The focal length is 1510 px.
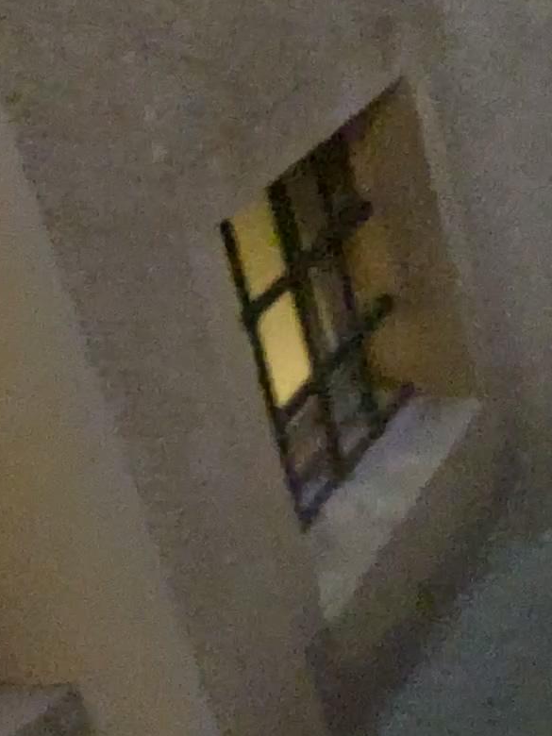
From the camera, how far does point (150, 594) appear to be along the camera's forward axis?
2.00 meters

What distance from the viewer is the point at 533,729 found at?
8.28ft

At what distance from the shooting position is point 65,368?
1.86 metres

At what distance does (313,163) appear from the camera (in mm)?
2956

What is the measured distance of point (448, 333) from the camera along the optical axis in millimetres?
3090

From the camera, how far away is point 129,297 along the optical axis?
2052 mm

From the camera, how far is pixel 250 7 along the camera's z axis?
2.40 metres

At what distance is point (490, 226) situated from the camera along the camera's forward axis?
11.2ft

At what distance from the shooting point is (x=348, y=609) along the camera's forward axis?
103 inches
